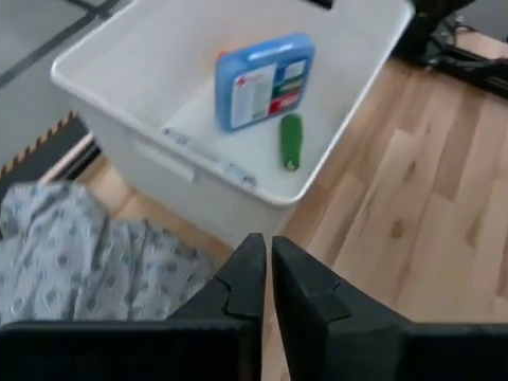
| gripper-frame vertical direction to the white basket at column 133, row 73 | up |
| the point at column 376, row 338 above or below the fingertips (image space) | below |
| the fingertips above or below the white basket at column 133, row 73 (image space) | below |
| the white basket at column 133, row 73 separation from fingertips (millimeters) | 425 |
